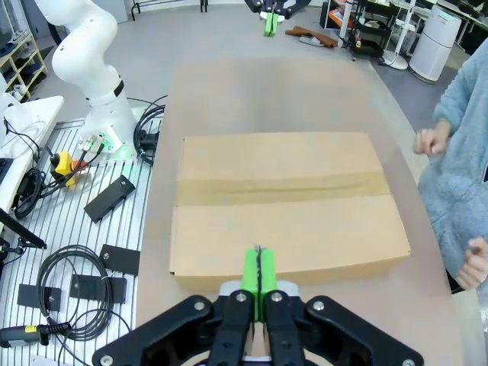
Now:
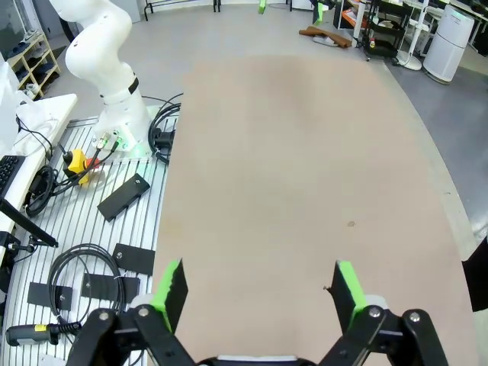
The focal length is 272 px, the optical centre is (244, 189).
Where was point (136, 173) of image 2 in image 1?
[121, 175]
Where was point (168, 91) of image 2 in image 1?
[154, 92]
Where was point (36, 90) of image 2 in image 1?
[24, 91]
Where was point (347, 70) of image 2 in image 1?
[330, 71]
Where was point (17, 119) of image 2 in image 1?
[5, 121]
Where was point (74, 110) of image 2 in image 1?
[60, 112]
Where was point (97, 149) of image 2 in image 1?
[84, 151]
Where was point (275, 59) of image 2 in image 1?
[259, 61]
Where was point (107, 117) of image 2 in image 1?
[92, 119]
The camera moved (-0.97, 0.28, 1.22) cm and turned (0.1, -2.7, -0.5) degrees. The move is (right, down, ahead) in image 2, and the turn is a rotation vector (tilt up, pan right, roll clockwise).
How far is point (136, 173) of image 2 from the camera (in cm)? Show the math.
Match in image 1: (121, 175)
Lens distortion: too large to triangulate
Depth by eye: about 71.6 cm
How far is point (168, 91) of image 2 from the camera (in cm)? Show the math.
Match in image 1: (154, 92)
Lens distortion: too large to triangulate
Depth by eye: about 215.7 cm
